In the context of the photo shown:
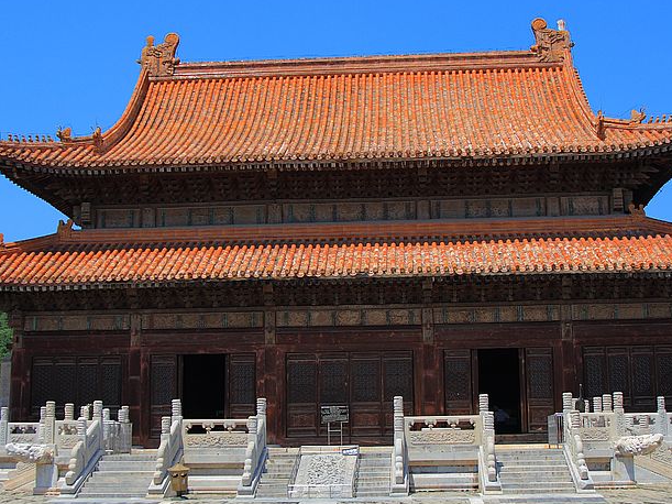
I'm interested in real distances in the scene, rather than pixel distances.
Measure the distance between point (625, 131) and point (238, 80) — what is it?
12.4m

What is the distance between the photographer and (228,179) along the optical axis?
24.7 metres

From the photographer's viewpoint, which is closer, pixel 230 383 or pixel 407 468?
pixel 407 468

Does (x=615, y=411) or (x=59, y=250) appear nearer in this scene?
(x=615, y=411)

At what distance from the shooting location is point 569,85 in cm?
2801

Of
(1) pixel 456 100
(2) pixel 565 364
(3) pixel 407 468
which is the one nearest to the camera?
(3) pixel 407 468

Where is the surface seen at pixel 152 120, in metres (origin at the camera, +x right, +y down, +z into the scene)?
(-5.59, -3.99, 28.04)

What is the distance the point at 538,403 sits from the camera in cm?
2280

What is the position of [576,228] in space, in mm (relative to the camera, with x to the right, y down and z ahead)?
(6300, -617, 23875)

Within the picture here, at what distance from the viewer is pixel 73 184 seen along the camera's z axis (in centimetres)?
2479

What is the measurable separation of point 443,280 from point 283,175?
540 cm

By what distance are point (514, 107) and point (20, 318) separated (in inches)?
596

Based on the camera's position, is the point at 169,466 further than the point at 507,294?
No

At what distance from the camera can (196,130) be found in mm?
27104

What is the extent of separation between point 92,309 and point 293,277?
568 cm

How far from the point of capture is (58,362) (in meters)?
23.6

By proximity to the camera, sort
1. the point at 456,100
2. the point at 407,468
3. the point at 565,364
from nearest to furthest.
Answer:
the point at 407,468
the point at 565,364
the point at 456,100

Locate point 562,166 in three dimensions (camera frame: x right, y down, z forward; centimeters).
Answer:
(593, -223, 2397)

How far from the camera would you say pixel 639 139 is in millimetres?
23425

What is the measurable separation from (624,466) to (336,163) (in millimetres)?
10143

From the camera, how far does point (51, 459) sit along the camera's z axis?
1944 centimetres

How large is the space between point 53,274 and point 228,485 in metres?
7.18

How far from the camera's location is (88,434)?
1998 centimetres
